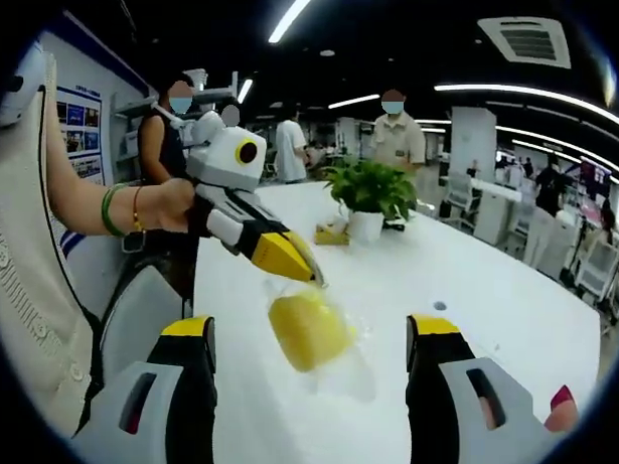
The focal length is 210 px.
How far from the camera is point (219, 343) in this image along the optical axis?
0.395 m

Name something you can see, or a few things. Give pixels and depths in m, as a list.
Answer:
- bagged yellow block [306, 331]: 0.163 m

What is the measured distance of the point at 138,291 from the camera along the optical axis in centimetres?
32.9

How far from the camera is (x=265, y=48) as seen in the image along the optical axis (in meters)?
2.448

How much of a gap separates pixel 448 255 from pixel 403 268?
24.7cm

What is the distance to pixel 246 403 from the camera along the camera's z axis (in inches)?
10.67

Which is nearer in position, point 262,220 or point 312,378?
point 262,220

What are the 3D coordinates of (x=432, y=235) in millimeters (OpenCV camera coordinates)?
(577, 17, 885)

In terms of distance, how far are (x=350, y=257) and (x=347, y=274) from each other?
0.109 meters

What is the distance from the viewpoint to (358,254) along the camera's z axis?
2.490 ft

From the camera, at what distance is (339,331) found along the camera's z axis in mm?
163

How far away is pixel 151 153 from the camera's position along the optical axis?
89.8cm

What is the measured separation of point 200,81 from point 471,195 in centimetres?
389.0

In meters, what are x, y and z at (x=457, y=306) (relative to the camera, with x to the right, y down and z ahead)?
(0.409, 0.210, 0.460)

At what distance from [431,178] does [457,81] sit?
2618 millimetres

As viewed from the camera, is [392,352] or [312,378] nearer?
[312,378]

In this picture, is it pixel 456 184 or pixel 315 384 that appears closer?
pixel 315 384

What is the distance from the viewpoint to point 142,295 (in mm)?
336
